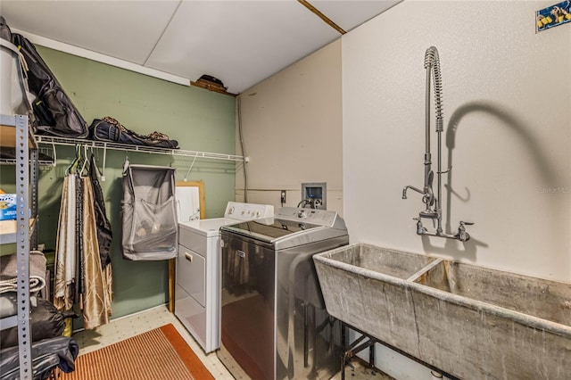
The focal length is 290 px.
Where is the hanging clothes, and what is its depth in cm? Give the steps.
Position in the image: (82, 251)
Endpoints: (78, 152), (87, 327)
Apparent size = sqrt((87 - 78)**2 + (327 - 152)**2) = 175 px
True size ~ 118.0 cm
Distance = focal length * true size / apparent size = 290 * 118.0 / 175 = 195.5 cm
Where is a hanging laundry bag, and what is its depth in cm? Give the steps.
Position in the image: (149, 213)
Endpoints: (147, 165), (151, 260)
Apparent size = sqrt((151 - 147)**2 + (260 - 165)**2) = 95 px
True size ~ 74.3 cm
Distance = focal length * true size / apparent size = 290 * 74.3 / 95 = 226.8 cm
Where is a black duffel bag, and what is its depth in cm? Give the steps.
Position in the image: (127, 135)
Endpoints: (89, 127), (177, 145)
Apparent size = sqrt((177 - 89)**2 + (145 - 127)**2) = 90 px
True size ~ 67.3 cm
Distance = focal length * true size / apparent size = 290 * 67.3 / 90 = 216.9 cm
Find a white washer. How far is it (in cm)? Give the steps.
Position in the image: (205, 271)
Endpoints: (191, 334), (228, 202)
Apparent size = sqrt((228 - 191)**2 + (334 - 202)**2) = 137 px
True size ~ 98.7 cm
Distance = focal length * true size / apparent size = 290 * 98.7 / 137 = 208.9 cm
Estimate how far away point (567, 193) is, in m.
1.321
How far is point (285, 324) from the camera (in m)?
1.630
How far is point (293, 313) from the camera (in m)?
1.667
